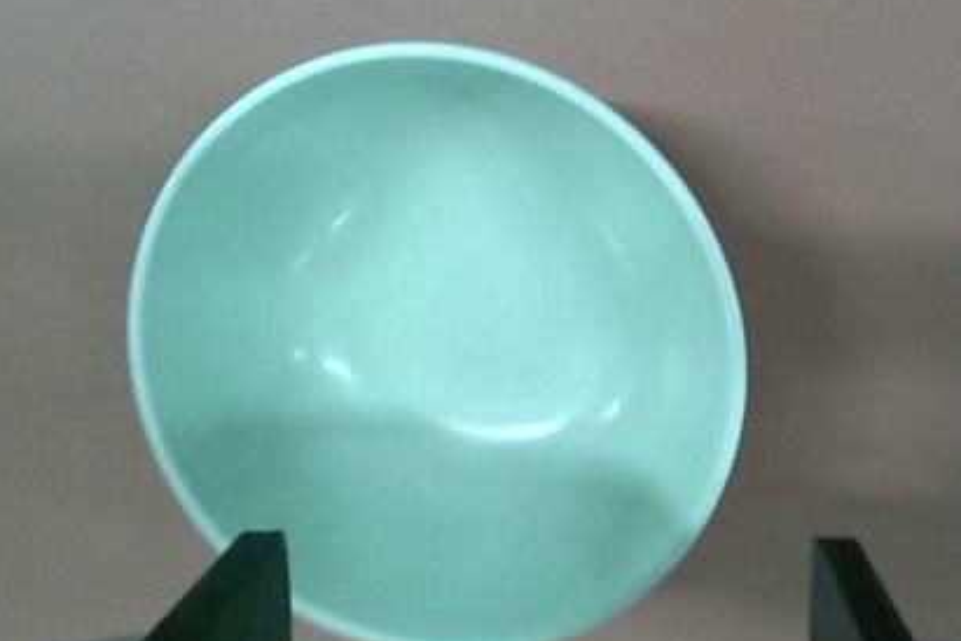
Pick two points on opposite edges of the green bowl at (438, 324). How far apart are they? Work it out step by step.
Physical size ~ 13.5 cm
Edge pixels: (190, 148), (687, 546)
Size in pixels = sqrt((687 - 190)**2 + (546 - 148)**2) = 637 px
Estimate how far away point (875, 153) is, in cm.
22.7
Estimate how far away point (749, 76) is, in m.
0.227
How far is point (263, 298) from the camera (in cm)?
21.9
